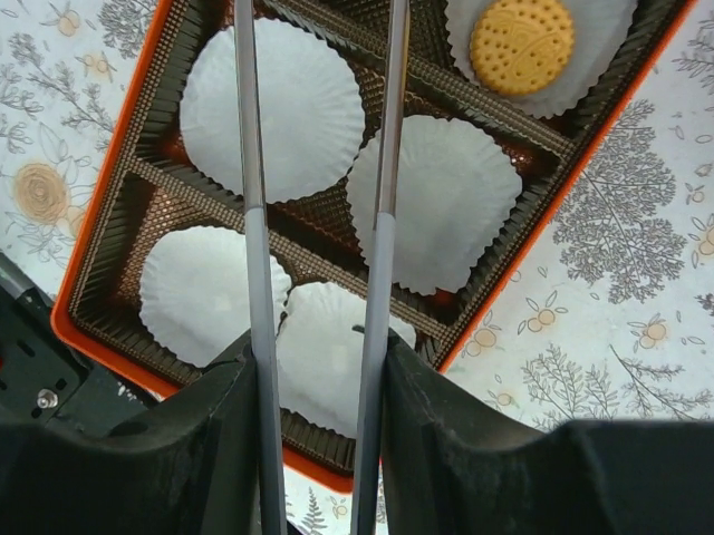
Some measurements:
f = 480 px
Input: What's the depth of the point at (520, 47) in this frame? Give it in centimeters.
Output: About 23.7 centimeters.
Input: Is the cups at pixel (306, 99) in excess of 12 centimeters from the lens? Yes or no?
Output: Yes.
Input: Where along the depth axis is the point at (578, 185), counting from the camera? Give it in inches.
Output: About 10.6 inches.
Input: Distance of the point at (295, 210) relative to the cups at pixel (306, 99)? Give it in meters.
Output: About 0.060 meters.
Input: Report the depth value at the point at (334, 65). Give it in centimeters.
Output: About 24.7 centimeters.
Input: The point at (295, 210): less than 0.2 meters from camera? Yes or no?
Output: No.
